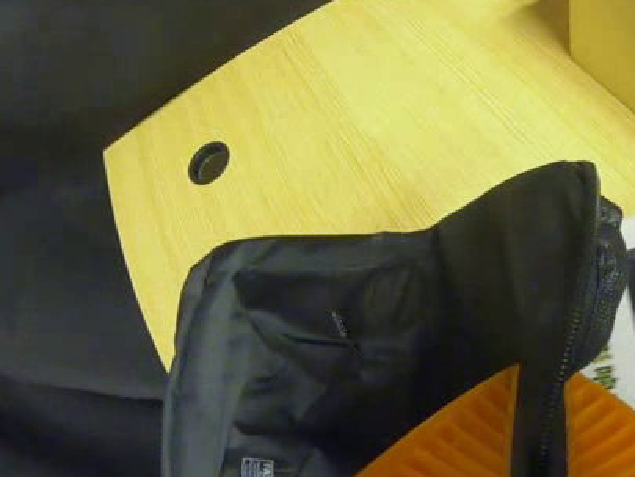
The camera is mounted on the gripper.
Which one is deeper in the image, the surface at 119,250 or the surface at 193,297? the surface at 119,250
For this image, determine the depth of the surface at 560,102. 41.7 cm
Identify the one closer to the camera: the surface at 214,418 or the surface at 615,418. the surface at 615,418
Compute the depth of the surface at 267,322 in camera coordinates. 37.0 cm
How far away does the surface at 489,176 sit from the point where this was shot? 42.0 cm
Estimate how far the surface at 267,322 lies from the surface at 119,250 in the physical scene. 33.9 cm
